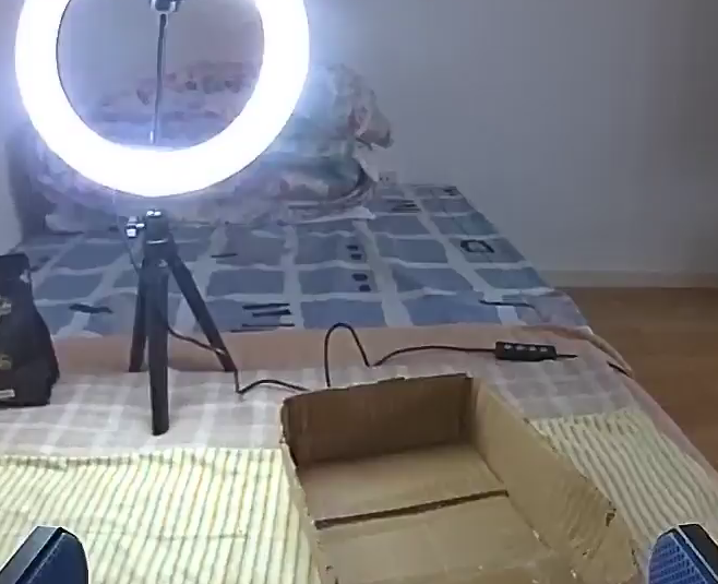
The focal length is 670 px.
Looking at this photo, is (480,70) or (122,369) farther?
(480,70)

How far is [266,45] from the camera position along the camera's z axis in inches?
20.76

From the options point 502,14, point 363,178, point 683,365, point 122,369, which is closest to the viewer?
point 122,369

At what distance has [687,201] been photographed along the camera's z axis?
6.190 feet

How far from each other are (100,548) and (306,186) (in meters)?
1.013

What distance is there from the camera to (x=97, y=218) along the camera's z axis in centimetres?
131.3

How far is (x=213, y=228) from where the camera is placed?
131.9 centimetres

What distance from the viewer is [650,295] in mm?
1910

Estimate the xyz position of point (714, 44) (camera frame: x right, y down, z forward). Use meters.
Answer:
(1.047, -0.753, 1.706)

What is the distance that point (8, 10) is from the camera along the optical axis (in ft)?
3.828

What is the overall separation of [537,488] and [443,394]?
0.123 metres

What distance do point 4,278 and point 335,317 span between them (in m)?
0.430

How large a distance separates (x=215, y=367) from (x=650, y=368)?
112.4cm

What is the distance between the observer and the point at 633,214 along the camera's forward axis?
6.215ft

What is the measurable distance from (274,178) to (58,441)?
0.875 m

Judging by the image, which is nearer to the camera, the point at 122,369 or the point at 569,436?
the point at 569,436

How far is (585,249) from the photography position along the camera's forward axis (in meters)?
1.927

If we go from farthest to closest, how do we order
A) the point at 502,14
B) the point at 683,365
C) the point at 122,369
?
the point at 502,14 > the point at 683,365 > the point at 122,369

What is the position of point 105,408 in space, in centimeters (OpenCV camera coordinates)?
(-24.9, 11.2, 62.0)

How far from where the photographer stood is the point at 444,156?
180.7cm

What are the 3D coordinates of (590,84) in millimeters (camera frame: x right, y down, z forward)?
(645, -588, 1748)

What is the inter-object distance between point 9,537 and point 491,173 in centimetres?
162.2

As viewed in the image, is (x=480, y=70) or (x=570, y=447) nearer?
(x=570, y=447)
